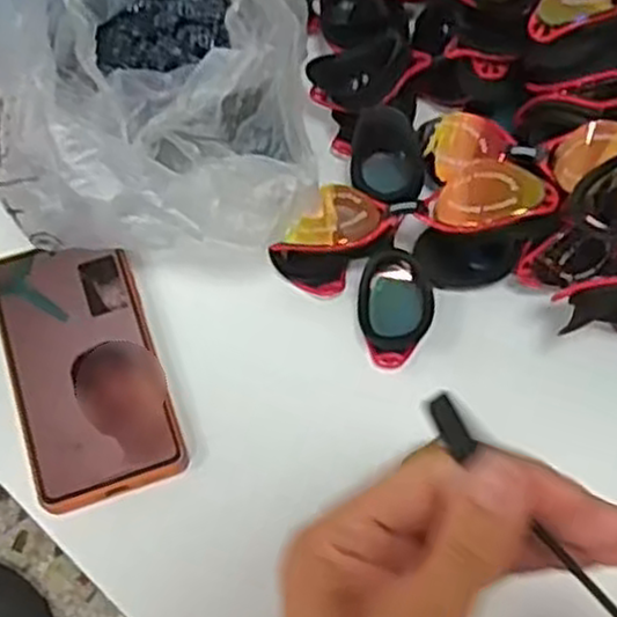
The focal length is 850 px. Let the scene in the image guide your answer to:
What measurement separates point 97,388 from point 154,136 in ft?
0.446

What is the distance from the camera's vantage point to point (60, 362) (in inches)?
18.43

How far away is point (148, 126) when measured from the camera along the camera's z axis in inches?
18.45

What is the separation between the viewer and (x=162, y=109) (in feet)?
1.540

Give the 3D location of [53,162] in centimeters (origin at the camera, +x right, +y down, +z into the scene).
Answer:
(-12.0, -6.6, 43.0)

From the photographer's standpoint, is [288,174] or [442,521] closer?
[442,521]

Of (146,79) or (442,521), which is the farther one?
(146,79)

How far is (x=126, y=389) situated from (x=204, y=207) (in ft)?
0.349

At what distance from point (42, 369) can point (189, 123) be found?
0.500 ft

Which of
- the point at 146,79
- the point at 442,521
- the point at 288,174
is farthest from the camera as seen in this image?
the point at 146,79

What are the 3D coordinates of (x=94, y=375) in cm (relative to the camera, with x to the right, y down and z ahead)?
(-11.4, 3.8, 46.4)

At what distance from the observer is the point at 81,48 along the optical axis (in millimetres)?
474

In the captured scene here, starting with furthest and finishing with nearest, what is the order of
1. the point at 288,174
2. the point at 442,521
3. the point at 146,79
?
1. the point at 146,79
2. the point at 288,174
3. the point at 442,521

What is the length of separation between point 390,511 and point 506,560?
3.4cm

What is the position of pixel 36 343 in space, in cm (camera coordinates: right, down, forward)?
(-14.8, 2.2, 47.9)

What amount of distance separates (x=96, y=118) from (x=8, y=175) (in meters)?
0.059

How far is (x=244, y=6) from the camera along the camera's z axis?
0.465m

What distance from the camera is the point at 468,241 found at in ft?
1.580

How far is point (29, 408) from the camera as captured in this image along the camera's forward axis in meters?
0.459

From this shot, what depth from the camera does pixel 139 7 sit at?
60.1cm

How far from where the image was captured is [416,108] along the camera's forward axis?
0.562 meters

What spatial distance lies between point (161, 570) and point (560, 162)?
31.1 centimetres
